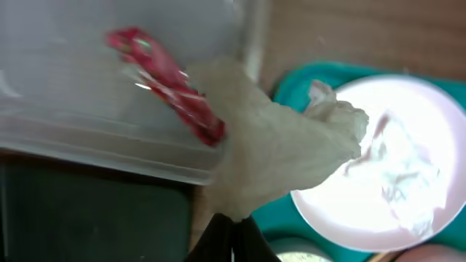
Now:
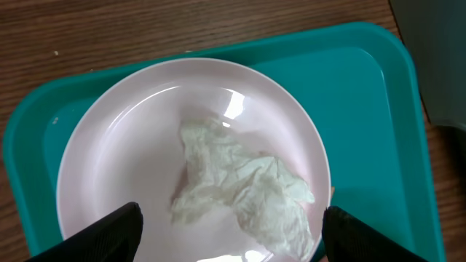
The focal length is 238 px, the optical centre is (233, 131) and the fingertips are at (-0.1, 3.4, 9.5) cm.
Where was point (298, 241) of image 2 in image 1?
[421, 226]
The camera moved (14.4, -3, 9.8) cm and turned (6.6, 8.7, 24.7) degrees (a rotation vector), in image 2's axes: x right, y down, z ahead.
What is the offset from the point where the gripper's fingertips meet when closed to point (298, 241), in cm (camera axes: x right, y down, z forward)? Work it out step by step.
Match in image 1: (421, 226)
Lens distortion: small
Without the rotation = (421, 226) rotated by (-6.6, -8.7, -24.7) degrees = (399, 171)
Parallax in x = 399 - 298 = 101 px
Pixels from centre = 399 - 233 = 166 px
Depth = (focal length * move right - pixels from centre * move ahead) / parallax = (238 * 14.4 - 166 * 9.8) / 101 = (3427.2 - 1626.8) / 101 = 1800.4 / 101 = 17.8 cm
Right of the camera ~ 4.9 cm
Down from the camera ~ 8.4 cm
Offset = (right, down, depth) - fingertips = (4.9, 8.4, 17.8) - (-0.1, 3.4, 9.5) = (5.0, 5.0, 8.3) cm
Between the fingers? no
